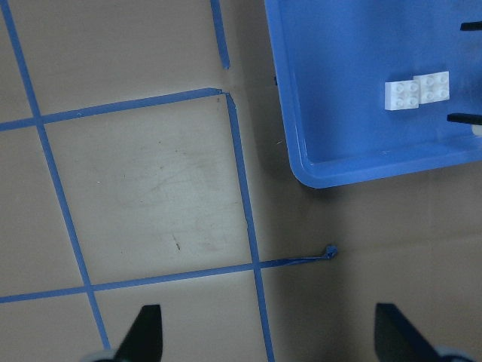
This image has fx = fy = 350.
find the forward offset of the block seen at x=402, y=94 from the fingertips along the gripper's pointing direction 26.0 centimetres.
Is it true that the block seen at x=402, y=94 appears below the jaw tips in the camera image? No.
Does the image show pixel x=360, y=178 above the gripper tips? Yes.
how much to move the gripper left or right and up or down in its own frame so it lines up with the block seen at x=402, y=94 Right 17.0 centimetres, up 13.0 centimetres.
